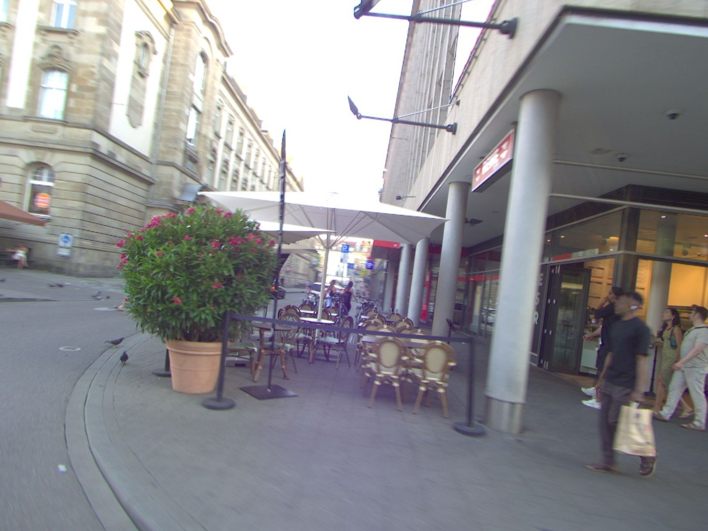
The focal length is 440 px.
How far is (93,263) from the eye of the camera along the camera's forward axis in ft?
75.7

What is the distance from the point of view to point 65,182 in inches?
877

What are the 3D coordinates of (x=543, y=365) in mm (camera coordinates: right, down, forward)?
(4804, 2451, 11277)

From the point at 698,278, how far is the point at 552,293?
471cm

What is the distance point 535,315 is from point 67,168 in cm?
2478

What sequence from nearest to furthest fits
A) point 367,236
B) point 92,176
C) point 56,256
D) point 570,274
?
1. point 367,236
2. point 570,274
3. point 56,256
4. point 92,176

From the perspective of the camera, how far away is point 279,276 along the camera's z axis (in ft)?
17.6

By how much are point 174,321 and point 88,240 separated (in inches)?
873

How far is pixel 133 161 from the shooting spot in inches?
1049

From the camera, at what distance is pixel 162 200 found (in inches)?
1129

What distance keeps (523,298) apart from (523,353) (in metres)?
0.60

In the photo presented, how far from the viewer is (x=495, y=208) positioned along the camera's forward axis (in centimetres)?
1167

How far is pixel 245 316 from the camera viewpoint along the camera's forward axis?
4.96m

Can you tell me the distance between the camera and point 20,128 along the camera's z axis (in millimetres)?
22613

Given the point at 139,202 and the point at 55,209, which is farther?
the point at 139,202

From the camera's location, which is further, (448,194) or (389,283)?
(389,283)

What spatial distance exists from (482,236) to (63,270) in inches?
805

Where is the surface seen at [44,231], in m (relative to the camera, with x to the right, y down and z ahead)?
(-16.21, -1.71, 22.28)

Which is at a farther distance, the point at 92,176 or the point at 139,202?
the point at 139,202

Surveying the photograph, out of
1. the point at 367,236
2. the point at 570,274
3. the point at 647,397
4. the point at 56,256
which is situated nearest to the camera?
the point at 647,397

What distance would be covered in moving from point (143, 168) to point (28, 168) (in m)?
6.41

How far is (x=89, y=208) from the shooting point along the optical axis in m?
22.6

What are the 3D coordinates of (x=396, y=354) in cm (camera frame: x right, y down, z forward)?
(52, 104, 531)
